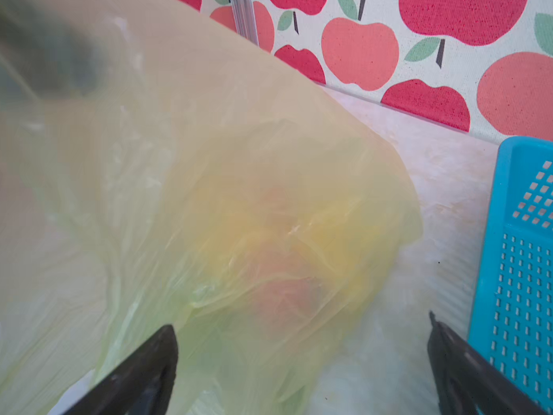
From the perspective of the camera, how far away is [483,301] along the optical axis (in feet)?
0.599

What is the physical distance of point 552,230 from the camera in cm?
29.6

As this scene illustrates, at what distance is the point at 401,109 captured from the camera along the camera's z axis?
542 millimetres

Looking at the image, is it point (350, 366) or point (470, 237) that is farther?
point (470, 237)

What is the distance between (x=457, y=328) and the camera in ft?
0.884

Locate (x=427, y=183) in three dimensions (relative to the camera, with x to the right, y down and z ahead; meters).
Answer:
(0.234, -0.035, 0.387)

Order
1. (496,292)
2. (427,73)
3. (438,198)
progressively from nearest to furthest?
(496,292)
(438,198)
(427,73)

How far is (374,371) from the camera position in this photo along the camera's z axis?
0.857 ft

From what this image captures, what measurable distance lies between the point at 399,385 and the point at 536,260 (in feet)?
0.725

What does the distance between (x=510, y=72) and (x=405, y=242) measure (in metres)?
0.325

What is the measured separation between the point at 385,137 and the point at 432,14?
0.675ft

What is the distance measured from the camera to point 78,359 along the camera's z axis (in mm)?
311

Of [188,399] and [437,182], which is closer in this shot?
[188,399]

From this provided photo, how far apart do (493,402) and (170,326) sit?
96mm

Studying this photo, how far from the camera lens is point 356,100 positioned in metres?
0.550

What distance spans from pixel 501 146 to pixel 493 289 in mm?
172

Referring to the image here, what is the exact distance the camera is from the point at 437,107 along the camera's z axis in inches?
19.21

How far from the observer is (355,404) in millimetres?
250

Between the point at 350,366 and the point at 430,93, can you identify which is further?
the point at 430,93

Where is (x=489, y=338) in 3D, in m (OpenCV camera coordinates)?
(0.142, 0.081, 0.169)

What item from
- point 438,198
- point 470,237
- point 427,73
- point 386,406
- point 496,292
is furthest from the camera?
point 427,73

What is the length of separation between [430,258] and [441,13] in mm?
380

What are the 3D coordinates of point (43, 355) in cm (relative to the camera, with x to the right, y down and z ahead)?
(-24.4, 14.4, 31.8)
